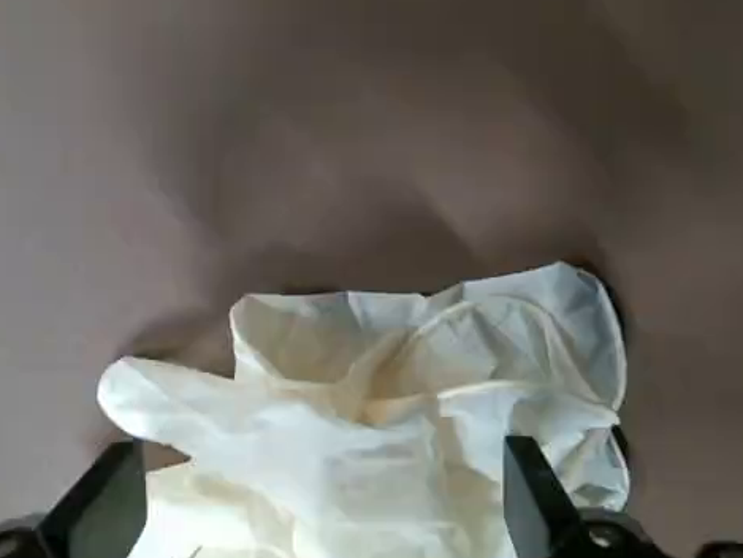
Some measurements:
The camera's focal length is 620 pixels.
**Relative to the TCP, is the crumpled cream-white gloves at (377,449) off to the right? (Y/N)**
Y

